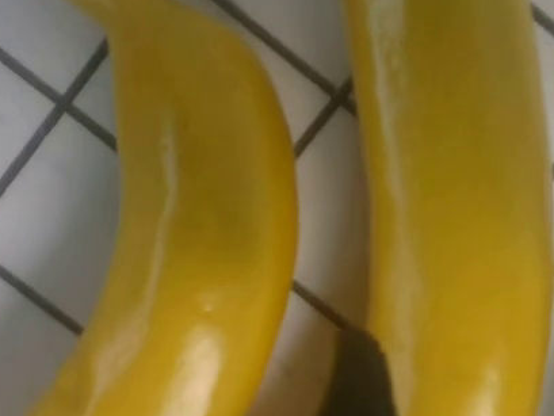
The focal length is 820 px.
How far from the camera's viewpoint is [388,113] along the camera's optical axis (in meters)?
0.168

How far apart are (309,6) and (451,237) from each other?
0.237 ft

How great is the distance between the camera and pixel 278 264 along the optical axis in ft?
0.547

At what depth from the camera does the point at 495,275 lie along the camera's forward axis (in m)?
0.166

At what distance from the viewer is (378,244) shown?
0.176m

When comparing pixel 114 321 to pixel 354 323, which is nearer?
pixel 114 321

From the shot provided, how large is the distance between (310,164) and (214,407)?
0.069 m

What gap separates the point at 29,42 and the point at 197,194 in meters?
0.072

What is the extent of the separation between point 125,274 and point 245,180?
3.1cm

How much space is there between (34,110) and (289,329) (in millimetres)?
84

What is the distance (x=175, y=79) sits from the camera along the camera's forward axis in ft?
0.539

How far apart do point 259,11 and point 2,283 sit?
94 mm

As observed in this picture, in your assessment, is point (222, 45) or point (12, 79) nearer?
point (222, 45)

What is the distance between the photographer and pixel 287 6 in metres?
0.204

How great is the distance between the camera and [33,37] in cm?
20.5

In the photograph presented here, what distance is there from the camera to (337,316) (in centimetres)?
20.8

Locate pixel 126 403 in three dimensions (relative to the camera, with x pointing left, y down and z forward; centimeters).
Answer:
(3.0, 3.9, 16.3)

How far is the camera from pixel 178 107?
164 millimetres

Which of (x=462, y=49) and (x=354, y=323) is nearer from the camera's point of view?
(x=462, y=49)

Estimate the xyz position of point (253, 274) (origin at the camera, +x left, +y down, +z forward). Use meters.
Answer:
(0.005, 0.013, 0.164)

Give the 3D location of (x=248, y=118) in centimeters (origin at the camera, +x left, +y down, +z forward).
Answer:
(0.6, -1.8, 16.6)
